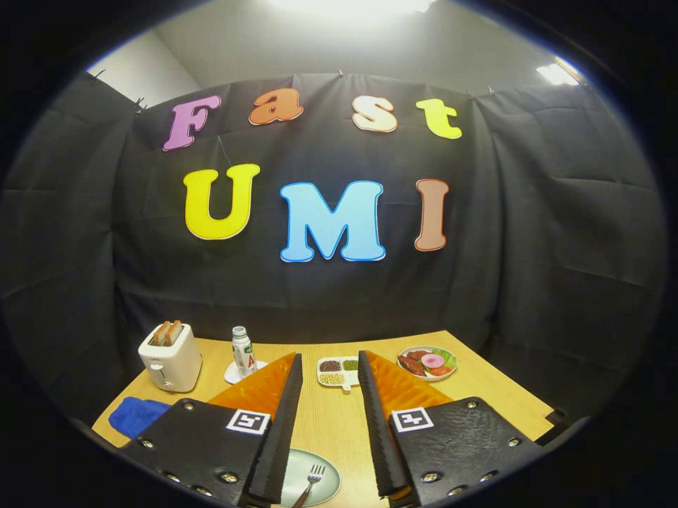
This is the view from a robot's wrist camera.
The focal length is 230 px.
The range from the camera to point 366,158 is 53.4 cm.
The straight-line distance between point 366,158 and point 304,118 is 20.6 cm.
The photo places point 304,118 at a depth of 50.6 cm.
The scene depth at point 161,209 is 48.0 cm.
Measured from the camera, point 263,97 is 48.6 cm away.
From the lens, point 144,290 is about 48.8 cm away.
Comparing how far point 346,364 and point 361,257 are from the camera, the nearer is point 346,364.
